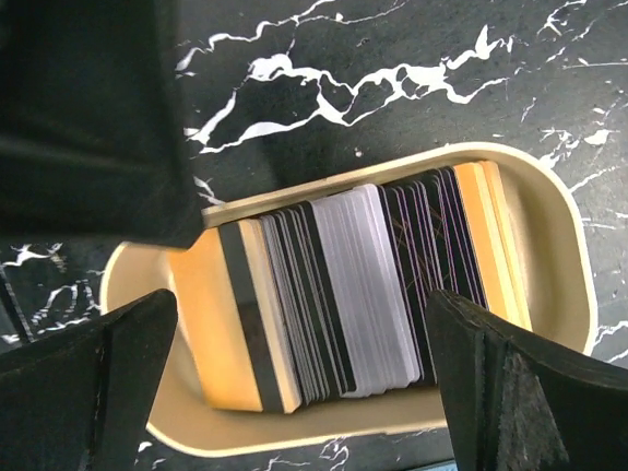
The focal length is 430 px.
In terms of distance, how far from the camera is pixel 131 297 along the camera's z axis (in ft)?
0.62

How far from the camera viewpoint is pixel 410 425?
16.1 centimetres

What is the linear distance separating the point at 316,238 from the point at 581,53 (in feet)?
0.44

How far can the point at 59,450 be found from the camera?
79 millimetres

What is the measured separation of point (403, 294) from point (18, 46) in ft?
0.47

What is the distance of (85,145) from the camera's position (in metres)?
0.09

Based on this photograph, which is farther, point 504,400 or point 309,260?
point 309,260

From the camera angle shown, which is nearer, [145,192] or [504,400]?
[504,400]

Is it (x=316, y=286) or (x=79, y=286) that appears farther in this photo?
(x=79, y=286)

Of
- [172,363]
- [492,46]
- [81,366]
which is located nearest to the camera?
[81,366]

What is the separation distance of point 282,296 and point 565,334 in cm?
11.2

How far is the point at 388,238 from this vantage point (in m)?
0.17

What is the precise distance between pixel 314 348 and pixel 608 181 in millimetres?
145

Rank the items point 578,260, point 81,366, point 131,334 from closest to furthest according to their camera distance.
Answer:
point 81,366 < point 131,334 < point 578,260

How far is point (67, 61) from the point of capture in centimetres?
8.2

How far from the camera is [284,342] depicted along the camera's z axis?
185 millimetres

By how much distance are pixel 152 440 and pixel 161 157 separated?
0.19 m

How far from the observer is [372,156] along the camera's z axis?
0.647 ft

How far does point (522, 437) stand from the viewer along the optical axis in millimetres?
82

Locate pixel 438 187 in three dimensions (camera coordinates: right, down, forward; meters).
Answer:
(0.048, -0.019, 0.166)

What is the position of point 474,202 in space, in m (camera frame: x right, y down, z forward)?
(0.062, -0.013, 0.166)

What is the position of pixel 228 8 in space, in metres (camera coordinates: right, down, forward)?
(-0.040, -0.106, 0.203)

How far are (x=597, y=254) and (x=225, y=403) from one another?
0.18m
